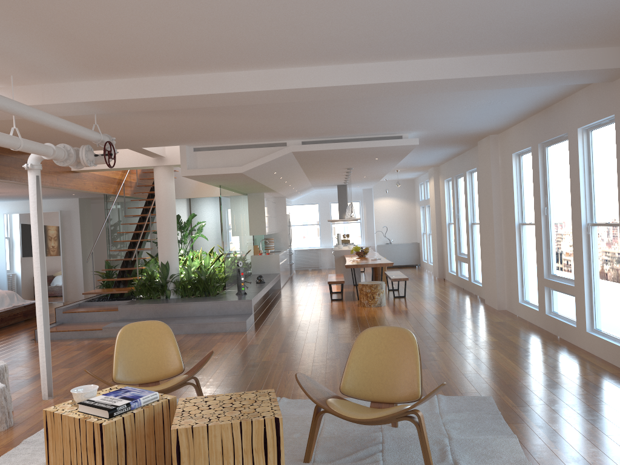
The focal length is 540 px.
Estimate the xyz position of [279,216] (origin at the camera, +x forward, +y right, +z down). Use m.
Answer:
(15.04, -0.86, -0.45)

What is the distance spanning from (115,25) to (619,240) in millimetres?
4648

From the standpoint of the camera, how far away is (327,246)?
693 inches

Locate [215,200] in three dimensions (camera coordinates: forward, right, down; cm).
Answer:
(1327, -233, -80)

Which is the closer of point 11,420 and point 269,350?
point 11,420

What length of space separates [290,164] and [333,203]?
8.81 meters

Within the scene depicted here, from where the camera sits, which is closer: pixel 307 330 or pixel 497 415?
pixel 497 415

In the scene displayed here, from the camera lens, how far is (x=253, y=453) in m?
2.68

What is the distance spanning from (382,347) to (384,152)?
16.4ft

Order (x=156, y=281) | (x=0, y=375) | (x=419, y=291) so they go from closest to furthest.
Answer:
(x=0, y=375)
(x=156, y=281)
(x=419, y=291)

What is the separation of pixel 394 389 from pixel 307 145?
4735mm

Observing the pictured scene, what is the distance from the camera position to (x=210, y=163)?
7.85 metres

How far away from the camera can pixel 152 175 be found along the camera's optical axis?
42.5 feet

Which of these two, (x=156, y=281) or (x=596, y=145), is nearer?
(x=596, y=145)

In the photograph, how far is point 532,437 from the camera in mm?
3546

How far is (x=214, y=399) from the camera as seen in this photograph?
10.0 feet

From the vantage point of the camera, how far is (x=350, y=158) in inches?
350

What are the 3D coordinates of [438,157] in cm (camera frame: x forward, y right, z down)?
(1091, 260, -153)

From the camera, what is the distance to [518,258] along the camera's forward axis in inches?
302

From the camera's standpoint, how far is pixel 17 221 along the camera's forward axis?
12227 millimetres

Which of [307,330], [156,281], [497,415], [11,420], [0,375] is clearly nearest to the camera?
[497,415]

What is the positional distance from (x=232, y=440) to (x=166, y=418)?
1.96ft

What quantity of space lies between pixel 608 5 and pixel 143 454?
12.9 ft
